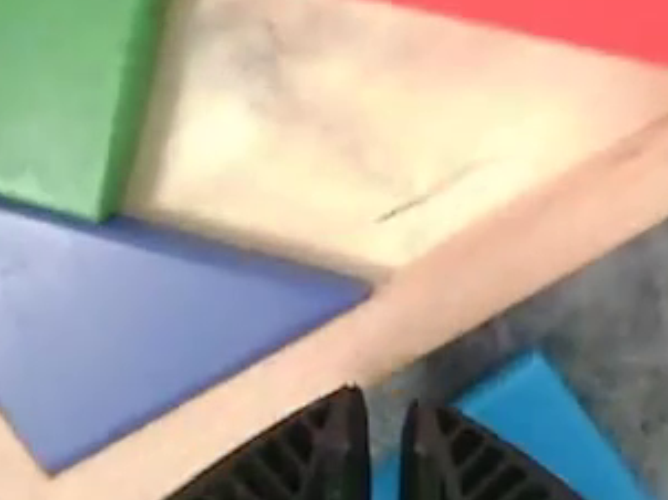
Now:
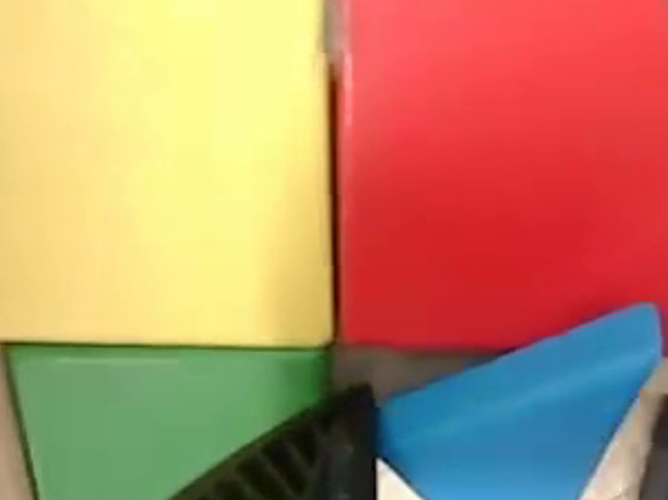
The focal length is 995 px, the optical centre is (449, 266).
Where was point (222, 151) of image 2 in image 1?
out of view
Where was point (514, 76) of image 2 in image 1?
out of view
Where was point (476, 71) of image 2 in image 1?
out of view
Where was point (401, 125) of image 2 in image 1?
out of view
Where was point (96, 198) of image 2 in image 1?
out of view
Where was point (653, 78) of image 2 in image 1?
out of view
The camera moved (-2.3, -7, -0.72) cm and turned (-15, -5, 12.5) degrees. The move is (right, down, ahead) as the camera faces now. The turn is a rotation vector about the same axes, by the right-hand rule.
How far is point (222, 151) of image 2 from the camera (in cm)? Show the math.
Match in image 1: out of view, so can't triangulate
Estimated depth ≈ 9.9 cm
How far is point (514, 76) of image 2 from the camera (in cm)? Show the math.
Match in image 1: out of view, so can't triangulate
Estimated depth ≈ 9.7 cm
